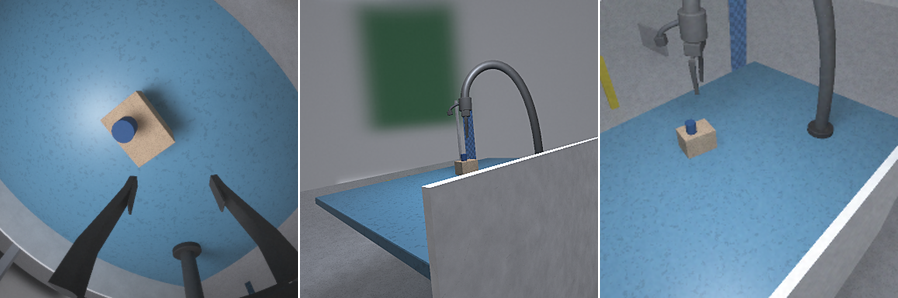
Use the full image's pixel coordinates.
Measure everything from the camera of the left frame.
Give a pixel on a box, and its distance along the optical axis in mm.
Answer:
[147,128], 255 mm

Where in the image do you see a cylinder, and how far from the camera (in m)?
(124, 129), 0.220 m

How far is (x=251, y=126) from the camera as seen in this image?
1.032ft

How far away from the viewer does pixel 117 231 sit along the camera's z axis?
1.451 ft

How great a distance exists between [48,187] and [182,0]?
57.3 centimetres

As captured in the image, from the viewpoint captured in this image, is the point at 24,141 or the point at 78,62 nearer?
the point at 78,62

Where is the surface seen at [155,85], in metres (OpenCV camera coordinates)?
(0.012, -0.121, 0.299)

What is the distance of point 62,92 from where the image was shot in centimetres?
31.5

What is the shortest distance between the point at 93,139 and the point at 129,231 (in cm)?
27.8

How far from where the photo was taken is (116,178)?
376mm

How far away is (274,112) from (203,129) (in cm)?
18.6

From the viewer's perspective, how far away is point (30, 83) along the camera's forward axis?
0.312 m

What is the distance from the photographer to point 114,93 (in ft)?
1.015

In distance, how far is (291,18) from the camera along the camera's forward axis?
608 mm

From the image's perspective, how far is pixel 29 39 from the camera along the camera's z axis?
0.272 meters

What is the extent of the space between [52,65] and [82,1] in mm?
163

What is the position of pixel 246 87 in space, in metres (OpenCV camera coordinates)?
(0.206, -0.123, 0.285)
